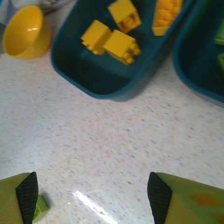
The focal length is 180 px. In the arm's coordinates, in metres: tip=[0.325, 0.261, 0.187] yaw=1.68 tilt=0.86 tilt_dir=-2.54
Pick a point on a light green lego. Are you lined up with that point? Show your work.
Light green lego: at (40, 206)
Spot straight below the gripper: (156, 170)
Gap right in the picture ≈ -0.188 m
Gap up in the picture ≈ -0.059 m
Picture right, in the arm's axes = (cos(yaw), sin(yaw)) = (cos(1.68), sin(1.68)) = (-0.109, 0.994)
Picture up, in the arm's axes = (-sin(yaw), cos(yaw)) = (-0.994, -0.109)
Move = gap right · picture right + gap up · picture up = -0.188 · (-0.109, 0.994) + (-0.059) · (-0.994, -0.109) = (0.079, -0.180) m
Target = tip + move = (0.325, 0.261) + (0.079, -0.180) = (0.404, 0.081) m
Length of the move = √(0.079² + (-0.180)²) = 0.197 m
Lined up (within 0.02 m)? 0.197 ≥ 0.02, so no
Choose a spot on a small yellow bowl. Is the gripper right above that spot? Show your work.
Small yellow bowl: at (27, 31)
Spot straight below the gripper: (156, 170)
Gap right in the picture ≈ -0.240 m
Gap up in the picture ≈ 0.293 m
Picture right, in the arm's axes = (cos(yaw), sin(yaw)) = (cos(1.68), sin(1.68)) = (-0.109, 0.994)
Picture up, in the arm's axes = (-sin(yaw), cos(yaw)) = (-0.994, -0.109)
Move = gap right · picture right + gap up · picture up = -0.240 · (-0.109, 0.994) + 0.293 · (-0.994, -0.109) = (-0.265, -0.270) m
Target = tip + move = (0.325, 0.261) + (-0.265, -0.270) = (0.060, -0.009) m
Length of the move = √((-0.265)² + (-0.270)²) = 0.378 m
Lined up (within 0.02 m)? 0.378 ≥ 0.02, so no
